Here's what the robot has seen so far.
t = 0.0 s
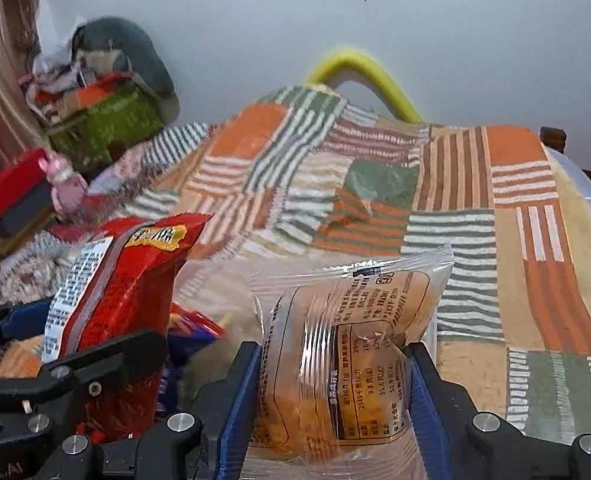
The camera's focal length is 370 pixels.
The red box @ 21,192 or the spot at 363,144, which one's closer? the spot at 363,144
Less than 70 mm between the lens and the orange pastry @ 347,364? no
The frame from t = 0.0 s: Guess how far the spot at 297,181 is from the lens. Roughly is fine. around 569 mm
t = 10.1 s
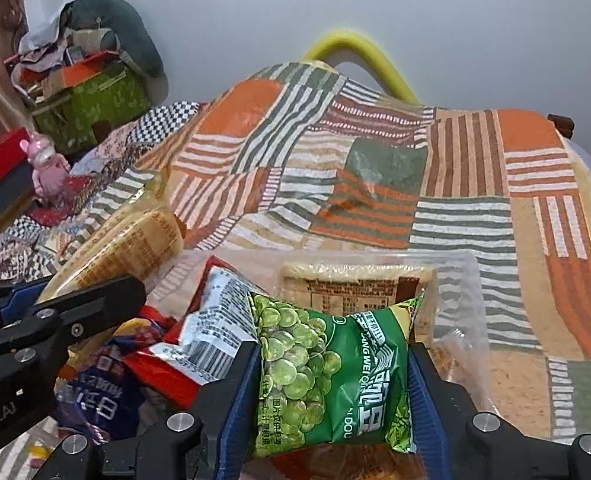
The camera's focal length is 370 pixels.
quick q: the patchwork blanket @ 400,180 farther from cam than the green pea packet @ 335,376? yes
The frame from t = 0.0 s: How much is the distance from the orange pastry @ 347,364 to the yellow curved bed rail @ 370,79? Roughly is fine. around 1481 mm
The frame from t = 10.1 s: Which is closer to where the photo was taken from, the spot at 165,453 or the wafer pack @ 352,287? the spot at 165,453
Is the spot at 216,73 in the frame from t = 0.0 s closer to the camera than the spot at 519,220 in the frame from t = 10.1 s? no
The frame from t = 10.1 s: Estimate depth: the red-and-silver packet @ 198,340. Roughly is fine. around 152 mm
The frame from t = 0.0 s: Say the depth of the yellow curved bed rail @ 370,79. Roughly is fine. around 1377 mm
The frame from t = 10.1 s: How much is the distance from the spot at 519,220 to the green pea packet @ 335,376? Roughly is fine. around 381 mm
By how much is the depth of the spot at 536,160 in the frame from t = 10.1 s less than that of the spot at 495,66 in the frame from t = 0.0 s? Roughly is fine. 738 mm
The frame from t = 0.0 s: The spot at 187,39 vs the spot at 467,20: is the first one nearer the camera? no
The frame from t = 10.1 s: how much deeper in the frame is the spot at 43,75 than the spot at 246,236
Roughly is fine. around 877 mm
